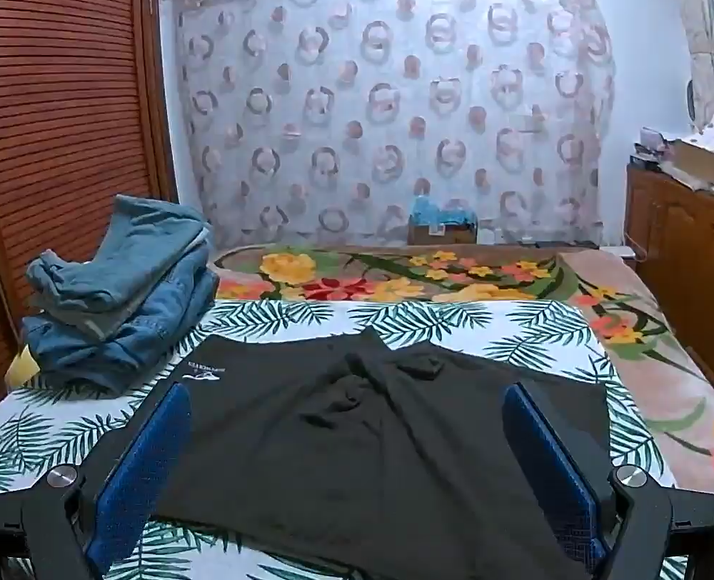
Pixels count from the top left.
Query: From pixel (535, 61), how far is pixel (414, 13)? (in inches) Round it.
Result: 25 in
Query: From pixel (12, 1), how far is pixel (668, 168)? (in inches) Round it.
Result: 95 in
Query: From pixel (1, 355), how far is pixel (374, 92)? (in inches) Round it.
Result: 76 in
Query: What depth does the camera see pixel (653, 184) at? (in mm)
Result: 1671 mm
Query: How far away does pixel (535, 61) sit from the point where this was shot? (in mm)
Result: 1841 mm
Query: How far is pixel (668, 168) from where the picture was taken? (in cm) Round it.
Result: 157 cm
